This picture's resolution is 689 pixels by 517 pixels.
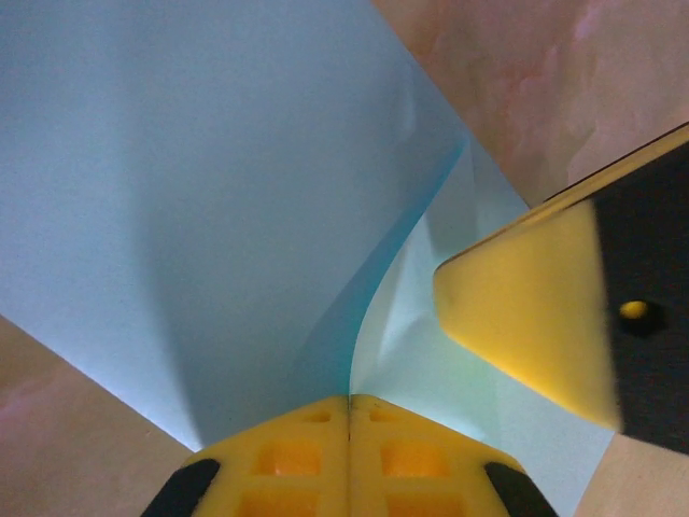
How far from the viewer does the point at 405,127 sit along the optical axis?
104 millimetres

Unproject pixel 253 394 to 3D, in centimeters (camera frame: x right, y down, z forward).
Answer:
(-1.9, 2.8, 8.8)

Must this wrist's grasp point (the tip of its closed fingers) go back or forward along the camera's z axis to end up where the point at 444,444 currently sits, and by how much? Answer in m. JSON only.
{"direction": "back", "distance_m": 0.026}

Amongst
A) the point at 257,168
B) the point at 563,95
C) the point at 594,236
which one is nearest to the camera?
the point at 594,236

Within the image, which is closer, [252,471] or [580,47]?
[252,471]

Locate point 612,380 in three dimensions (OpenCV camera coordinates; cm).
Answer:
(4.0, 1.8, 6.3)

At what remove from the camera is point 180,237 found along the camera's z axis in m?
0.082

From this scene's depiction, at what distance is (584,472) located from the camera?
0.127m

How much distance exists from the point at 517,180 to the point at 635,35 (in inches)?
2.98

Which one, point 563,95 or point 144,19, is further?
point 563,95

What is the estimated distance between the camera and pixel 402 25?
0.104 metres

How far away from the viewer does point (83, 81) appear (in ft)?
0.250

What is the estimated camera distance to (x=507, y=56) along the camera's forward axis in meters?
0.117

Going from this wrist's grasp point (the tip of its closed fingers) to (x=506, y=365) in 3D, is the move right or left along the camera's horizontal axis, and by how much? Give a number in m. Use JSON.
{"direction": "right", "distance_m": 0.029}

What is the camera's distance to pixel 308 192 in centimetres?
9.3

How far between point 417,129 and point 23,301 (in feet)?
0.293

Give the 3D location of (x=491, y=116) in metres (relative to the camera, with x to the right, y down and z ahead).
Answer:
(0.040, -0.038, 0.114)

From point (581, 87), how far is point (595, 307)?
0.097 m

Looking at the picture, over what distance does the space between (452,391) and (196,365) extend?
0.207 ft

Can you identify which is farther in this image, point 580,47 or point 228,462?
point 580,47

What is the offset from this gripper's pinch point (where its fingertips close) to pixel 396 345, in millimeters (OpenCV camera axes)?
(11, -9, 6)

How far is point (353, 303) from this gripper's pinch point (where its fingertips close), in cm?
2.0

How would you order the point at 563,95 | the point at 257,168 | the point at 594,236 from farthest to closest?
1. the point at 563,95
2. the point at 257,168
3. the point at 594,236

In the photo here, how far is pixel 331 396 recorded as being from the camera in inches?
3.51

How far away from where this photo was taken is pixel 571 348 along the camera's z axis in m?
0.066

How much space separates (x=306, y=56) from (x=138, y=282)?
60mm

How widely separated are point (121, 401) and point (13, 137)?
50 millimetres
